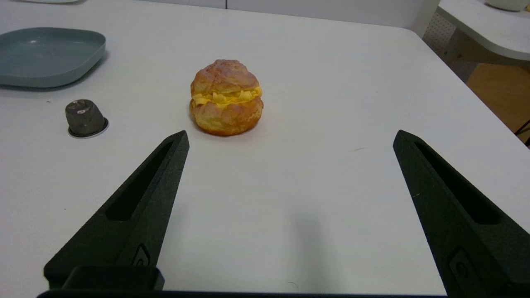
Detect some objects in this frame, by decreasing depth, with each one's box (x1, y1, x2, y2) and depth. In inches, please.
gray plastic tray: [0, 27, 106, 87]; 14.0 in
gray coffee capsule: [65, 99, 108, 137]; 9.8 in

